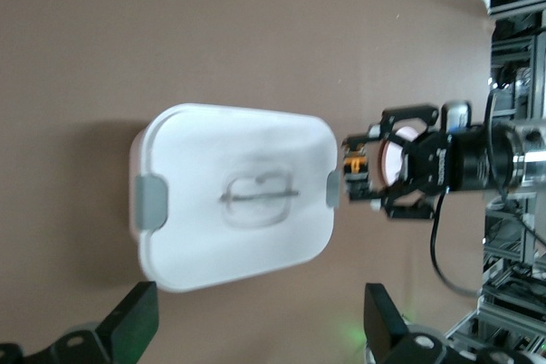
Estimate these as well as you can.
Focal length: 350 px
lateral gap from the jaws to the box at pixel (x=235, y=138):
2.1 in to the left
the box at pixel (x=235, y=138) forward separation from the gripper tips along the tool axis:
12.4 in
lateral move to align with the orange switch at pixel (x=354, y=167):
4.0 in to the right
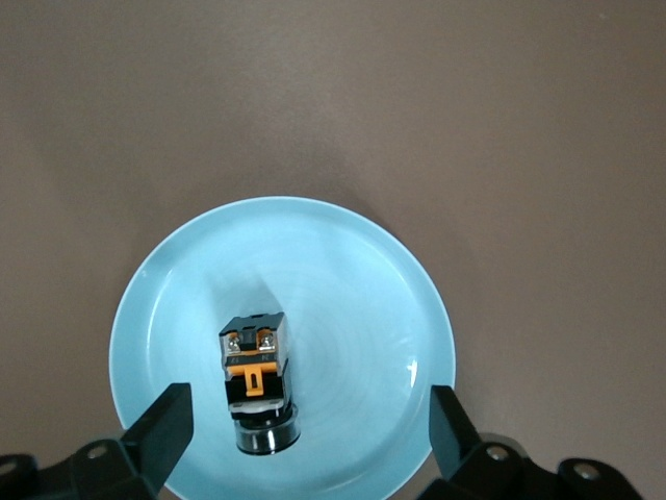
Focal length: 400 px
lateral gap from the jaws to the switch at pixel (x=256, y=366):
1.1 in to the left
the plate at pixel (x=353, y=301) forward separation from the gripper tips along the tool axis:
2.6 in
lateral move to align with the plate at pixel (x=353, y=301):
0.8 in to the right
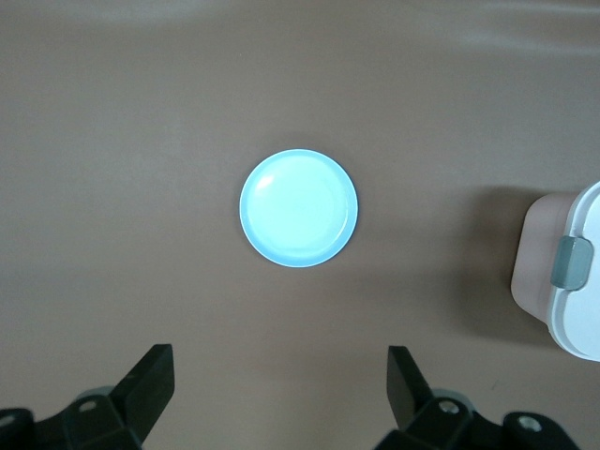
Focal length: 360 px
lateral gap from the jaws to the light blue plate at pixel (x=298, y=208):
0.1 in to the right
the light blue plate forward separation from the gripper tips along the tool axis:
16.9 in
